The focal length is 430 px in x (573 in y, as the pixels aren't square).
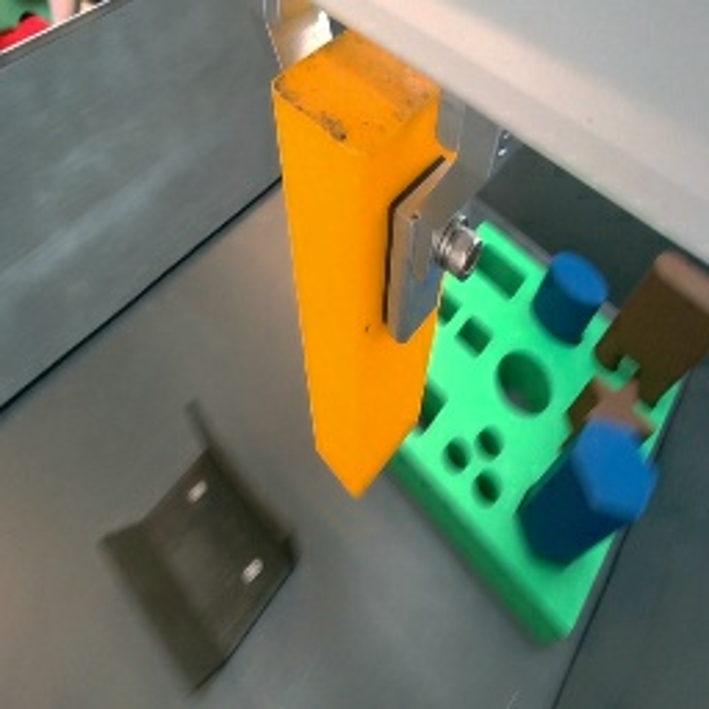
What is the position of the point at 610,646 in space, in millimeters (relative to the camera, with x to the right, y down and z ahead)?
(212, 176, 343)

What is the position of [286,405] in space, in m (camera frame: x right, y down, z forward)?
(-0.061, 0.039, 0.442)

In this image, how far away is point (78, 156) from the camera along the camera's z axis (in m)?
0.452

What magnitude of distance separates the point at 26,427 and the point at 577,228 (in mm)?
618

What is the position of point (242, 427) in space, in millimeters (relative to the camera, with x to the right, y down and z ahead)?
(-103, 55, 429)

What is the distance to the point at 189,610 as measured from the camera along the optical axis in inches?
13.73

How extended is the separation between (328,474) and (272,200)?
0.948 feet

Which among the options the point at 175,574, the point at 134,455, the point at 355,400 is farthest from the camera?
the point at 134,455

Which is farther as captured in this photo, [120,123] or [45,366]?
[120,123]

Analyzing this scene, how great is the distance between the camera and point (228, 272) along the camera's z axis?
509 mm

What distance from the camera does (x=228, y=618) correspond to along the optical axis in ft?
1.157

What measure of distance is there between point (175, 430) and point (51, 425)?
122 mm

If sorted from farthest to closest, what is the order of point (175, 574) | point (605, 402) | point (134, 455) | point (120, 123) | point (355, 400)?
point (120, 123), point (134, 455), point (175, 574), point (605, 402), point (355, 400)

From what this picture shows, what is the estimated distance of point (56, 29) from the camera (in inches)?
17.35

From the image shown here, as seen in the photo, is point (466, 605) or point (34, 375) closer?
point (466, 605)

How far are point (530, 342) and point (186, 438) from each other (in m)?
0.346

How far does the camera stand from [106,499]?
39.4cm

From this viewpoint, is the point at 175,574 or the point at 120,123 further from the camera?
the point at 120,123

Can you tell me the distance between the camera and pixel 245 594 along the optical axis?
361 millimetres

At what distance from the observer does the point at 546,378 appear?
41.4cm

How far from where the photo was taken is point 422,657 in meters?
0.353

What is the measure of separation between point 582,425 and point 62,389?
490mm

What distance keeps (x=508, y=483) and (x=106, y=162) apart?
475 millimetres
